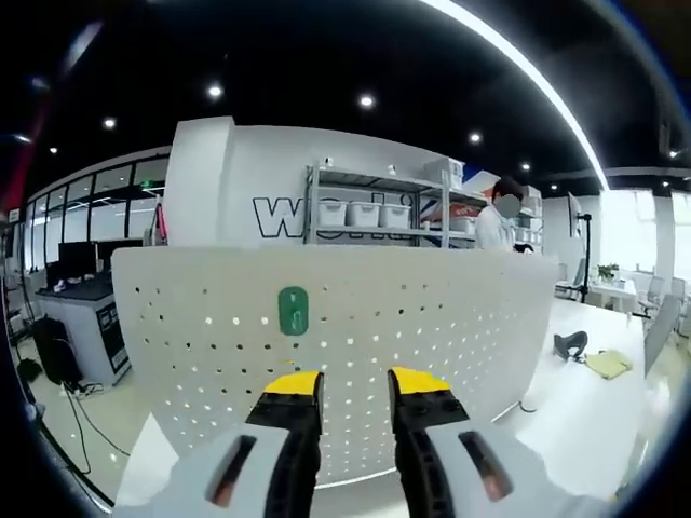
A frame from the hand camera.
The white pegboard located at 356,345 has a depth from the camera of 21.2 centimeters.
Of the green hook plate located at 293,310 and the spot at 362,395, nearest the camera position is the green hook plate located at 293,310.
The camera is separated from the spot at 456,377 by 26.8 centimeters.
In the comparison between the spot at 193,292 and the spot at 251,163, the closer to the camera is the spot at 193,292.
The spot at 266,346 is at a depth of 18.7 centimeters.
Depth comparison of the spot at 375,182 and the spot at 180,336: the farther is the spot at 375,182.
The Euclidean distance from the green hook plate located at 293,310 to the white pegboard located at 356,345 measures 7.2 centimeters.
Going straight from the spot at 362,395 to the spot at 456,377 covers 14.3 centimeters.
